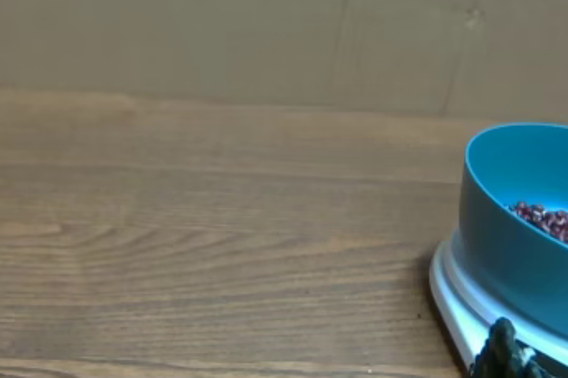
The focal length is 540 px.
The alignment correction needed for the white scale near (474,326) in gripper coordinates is 5.6 inches right and 5.7 inches down.
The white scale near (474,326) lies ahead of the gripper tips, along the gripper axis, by 6.6 inches.
